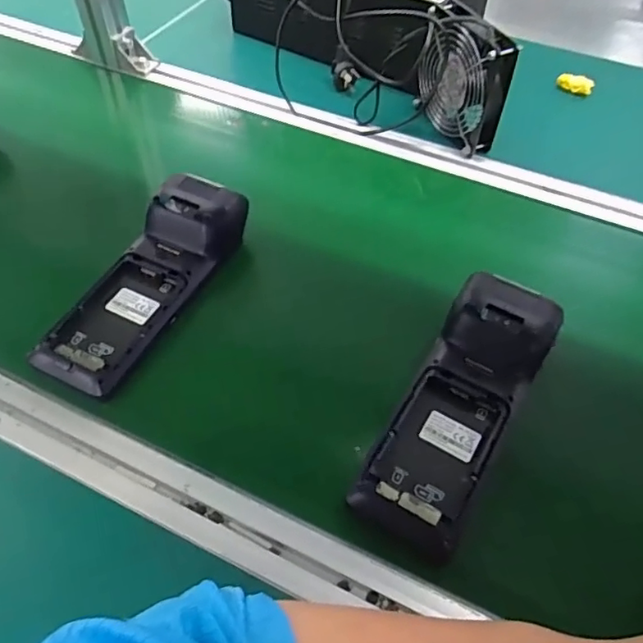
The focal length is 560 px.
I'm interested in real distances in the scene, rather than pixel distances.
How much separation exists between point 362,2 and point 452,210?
0.837ft

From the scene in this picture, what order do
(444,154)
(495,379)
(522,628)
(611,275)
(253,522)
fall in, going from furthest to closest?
(444,154) → (611,275) → (495,379) → (253,522) → (522,628)

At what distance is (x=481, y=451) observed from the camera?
405mm

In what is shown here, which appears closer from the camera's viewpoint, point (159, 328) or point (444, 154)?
point (159, 328)

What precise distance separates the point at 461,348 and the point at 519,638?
20.9cm

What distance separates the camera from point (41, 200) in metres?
0.710

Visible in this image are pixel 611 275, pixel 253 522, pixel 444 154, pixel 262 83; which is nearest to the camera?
pixel 253 522

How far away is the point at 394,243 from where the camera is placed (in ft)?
2.155

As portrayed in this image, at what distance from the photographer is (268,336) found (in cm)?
55.4

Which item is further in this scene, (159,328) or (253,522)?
(159,328)

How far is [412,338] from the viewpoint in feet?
1.585

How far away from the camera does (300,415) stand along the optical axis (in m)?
0.530

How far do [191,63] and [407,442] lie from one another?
0.592 metres

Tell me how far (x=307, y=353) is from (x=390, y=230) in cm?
20.5

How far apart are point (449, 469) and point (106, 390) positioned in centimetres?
26.5

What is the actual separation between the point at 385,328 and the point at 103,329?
0.788 feet

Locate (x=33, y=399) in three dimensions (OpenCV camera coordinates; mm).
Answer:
(-225, 61, 440)

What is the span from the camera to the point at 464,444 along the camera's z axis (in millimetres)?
411

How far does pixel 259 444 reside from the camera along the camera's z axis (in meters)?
0.532

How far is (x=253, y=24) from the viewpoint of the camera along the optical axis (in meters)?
0.751

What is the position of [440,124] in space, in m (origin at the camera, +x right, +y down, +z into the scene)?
(0.134, -0.223, 0.636)

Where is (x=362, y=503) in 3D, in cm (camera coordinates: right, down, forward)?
(2.8, 12.4, 38.3)
